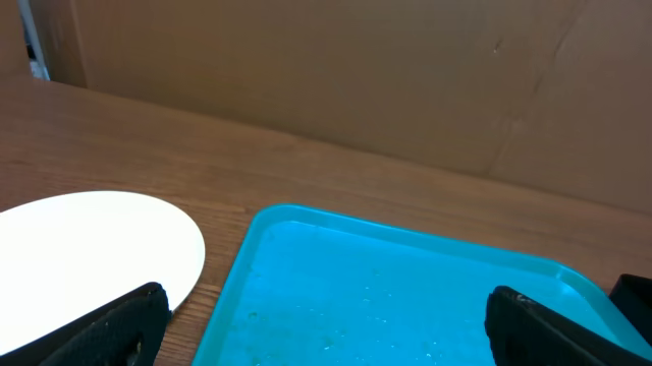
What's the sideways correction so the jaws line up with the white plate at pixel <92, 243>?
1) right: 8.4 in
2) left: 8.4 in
2
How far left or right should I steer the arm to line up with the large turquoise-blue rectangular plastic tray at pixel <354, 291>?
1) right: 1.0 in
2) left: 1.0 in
1
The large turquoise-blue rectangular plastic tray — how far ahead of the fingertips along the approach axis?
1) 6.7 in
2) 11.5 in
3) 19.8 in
1
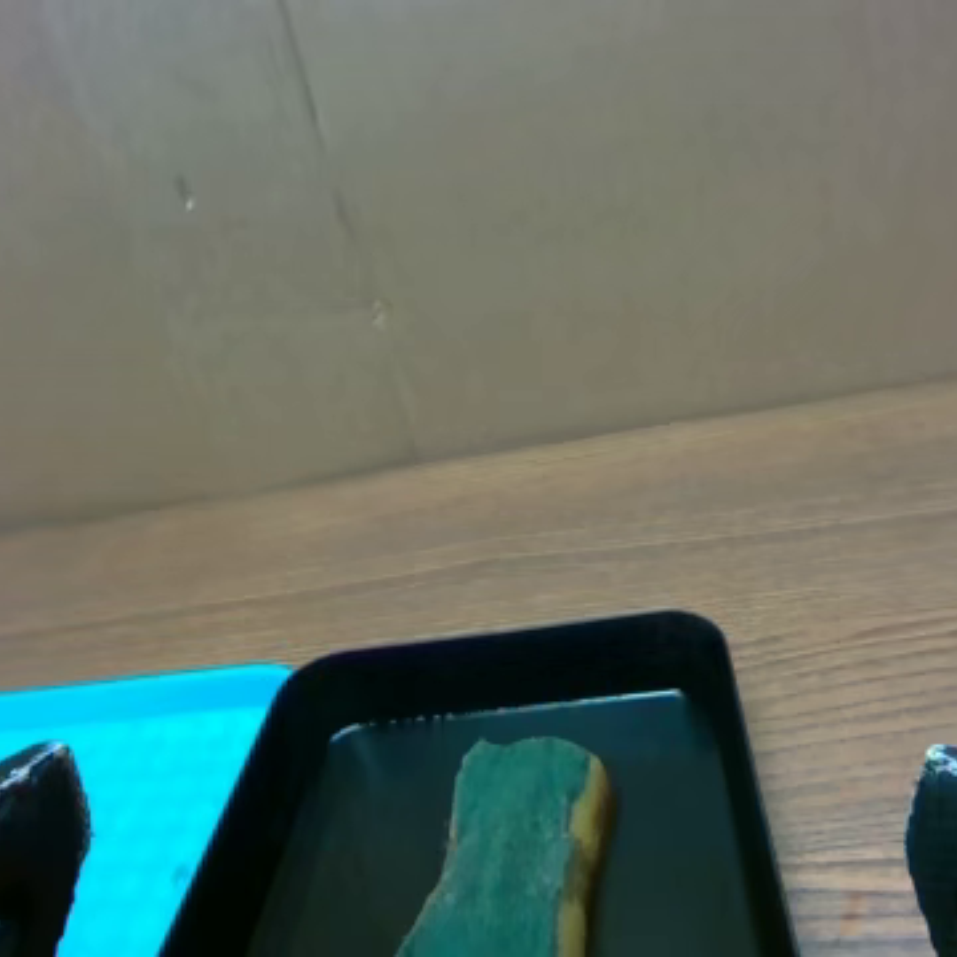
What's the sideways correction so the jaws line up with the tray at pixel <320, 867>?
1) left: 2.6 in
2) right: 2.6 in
1
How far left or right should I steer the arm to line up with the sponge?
right: 0.5 in
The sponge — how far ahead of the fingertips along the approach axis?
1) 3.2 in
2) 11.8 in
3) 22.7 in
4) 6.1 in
4
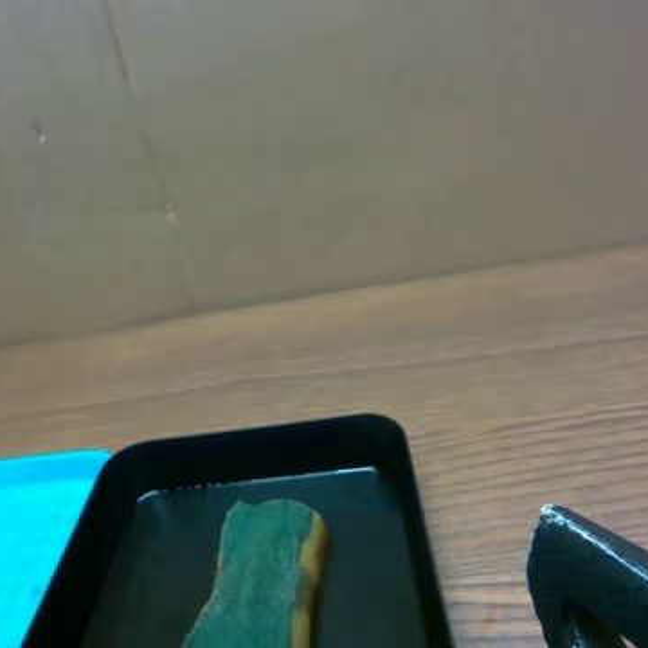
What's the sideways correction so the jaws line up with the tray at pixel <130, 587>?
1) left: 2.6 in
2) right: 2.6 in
1
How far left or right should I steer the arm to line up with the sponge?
right: 0.5 in
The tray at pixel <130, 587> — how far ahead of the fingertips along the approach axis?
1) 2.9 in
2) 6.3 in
2
